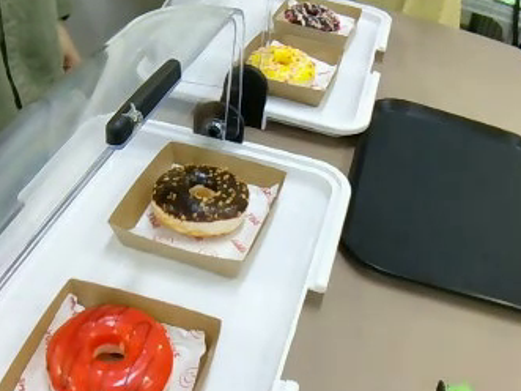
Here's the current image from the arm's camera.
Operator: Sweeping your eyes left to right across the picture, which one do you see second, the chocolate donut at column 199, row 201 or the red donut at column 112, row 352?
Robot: the chocolate donut
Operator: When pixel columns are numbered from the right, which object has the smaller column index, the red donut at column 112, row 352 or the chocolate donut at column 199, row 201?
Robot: the chocolate donut
